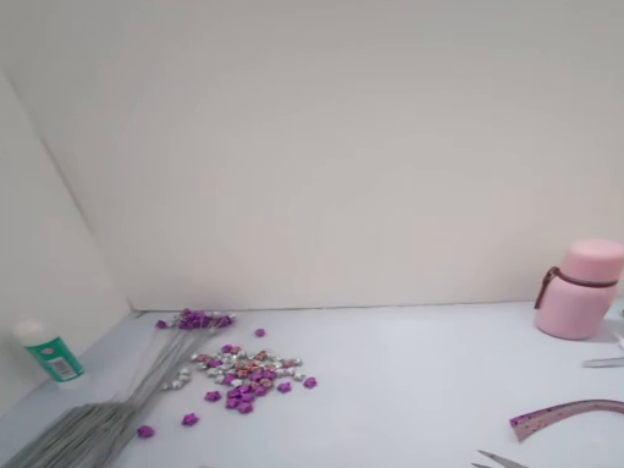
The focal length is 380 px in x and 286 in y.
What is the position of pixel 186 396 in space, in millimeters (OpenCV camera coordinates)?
(-132, 228, 379)

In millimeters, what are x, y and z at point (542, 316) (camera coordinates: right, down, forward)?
(313, 148, 460)

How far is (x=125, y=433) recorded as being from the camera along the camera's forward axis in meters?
0.332

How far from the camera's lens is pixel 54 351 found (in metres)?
0.399

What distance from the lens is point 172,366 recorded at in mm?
431

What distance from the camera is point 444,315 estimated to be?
0.524 metres

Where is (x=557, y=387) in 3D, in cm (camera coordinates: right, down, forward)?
(26.5, 21.8, 33.9)

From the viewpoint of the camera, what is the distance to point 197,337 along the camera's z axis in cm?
49.5

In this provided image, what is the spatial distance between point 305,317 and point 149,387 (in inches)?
9.08

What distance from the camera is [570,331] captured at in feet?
1.404

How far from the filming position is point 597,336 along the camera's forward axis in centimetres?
43.0

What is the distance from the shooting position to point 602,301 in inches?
16.23

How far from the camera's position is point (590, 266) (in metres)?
0.408
